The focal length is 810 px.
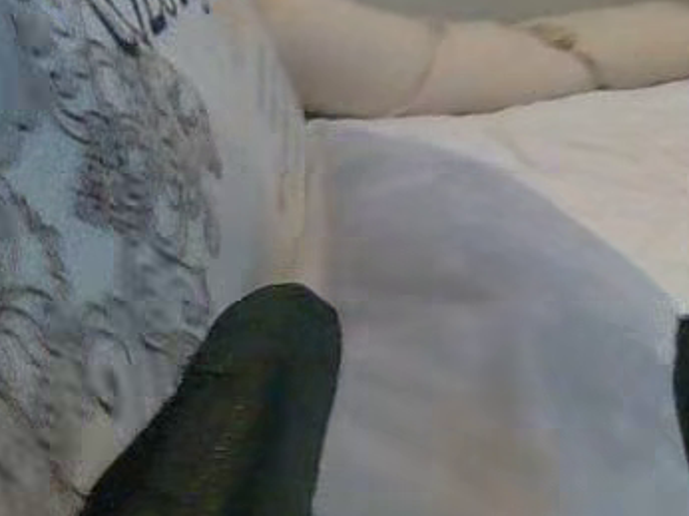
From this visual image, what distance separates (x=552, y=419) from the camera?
17.3cm

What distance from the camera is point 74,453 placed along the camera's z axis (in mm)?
161

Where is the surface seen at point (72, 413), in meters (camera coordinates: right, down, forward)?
(-0.053, 0.031, 0.166)

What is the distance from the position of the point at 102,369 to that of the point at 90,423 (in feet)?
0.061

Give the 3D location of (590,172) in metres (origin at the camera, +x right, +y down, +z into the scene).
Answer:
(0.266, -0.093, 0.864)

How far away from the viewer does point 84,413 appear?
17.2 centimetres

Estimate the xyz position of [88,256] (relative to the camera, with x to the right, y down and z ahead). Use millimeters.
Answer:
(-61, 0, 204)

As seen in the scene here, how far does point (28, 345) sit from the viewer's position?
16.1 cm

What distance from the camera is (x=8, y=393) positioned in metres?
0.148

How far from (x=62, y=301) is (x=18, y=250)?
0.016 meters

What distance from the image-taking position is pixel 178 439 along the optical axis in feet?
0.233

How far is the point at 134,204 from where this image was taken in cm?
24.4

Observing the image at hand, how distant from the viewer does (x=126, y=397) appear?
194mm

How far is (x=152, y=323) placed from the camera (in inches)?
8.95
